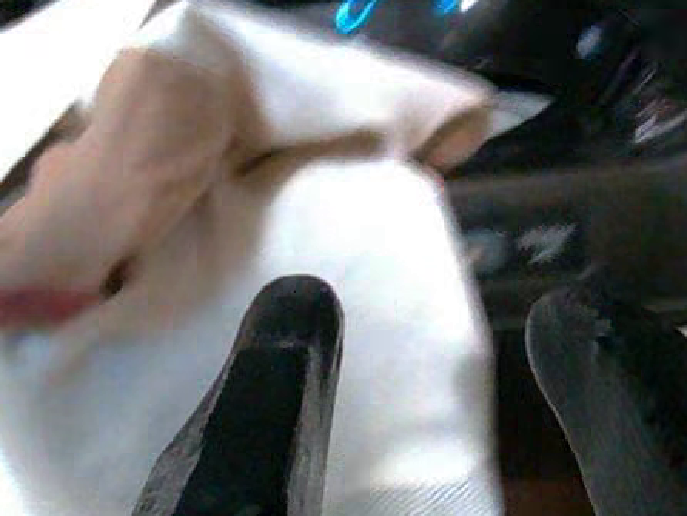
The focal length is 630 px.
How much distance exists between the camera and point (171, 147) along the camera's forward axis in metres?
0.147

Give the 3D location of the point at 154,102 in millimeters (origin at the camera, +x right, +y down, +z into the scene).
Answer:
(-41, -34, 141)

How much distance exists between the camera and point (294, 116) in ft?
0.554

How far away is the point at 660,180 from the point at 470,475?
0.108 meters

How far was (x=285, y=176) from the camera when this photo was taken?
0.175m

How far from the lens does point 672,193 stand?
0.189 meters

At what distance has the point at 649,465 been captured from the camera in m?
0.064

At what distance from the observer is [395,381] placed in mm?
176

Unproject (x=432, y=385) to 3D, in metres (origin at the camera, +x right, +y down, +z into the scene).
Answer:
(0.025, 0.036, 0.174)

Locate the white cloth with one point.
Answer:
[208, 375]

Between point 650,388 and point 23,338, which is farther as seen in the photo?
point 23,338

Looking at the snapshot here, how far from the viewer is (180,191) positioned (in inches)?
6.05

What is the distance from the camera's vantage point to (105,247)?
5.88 inches

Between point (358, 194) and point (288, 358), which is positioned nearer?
point (288, 358)

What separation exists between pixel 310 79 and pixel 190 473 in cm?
12.8

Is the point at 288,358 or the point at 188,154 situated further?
the point at 188,154

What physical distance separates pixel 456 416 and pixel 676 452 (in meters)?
0.120
